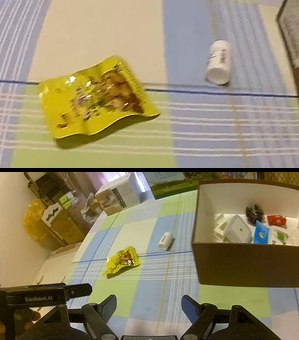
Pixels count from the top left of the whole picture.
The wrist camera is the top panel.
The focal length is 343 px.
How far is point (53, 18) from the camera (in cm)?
39.9
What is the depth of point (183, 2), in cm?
45.5
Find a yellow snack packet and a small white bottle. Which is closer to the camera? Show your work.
Yellow snack packet: pixel (97, 97), depth: about 32.2 cm
Small white bottle: pixel (219, 62), depth: about 35.6 cm
Comparison: 32.2 < 35.6
Closer: yellow snack packet
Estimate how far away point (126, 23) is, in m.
0.411
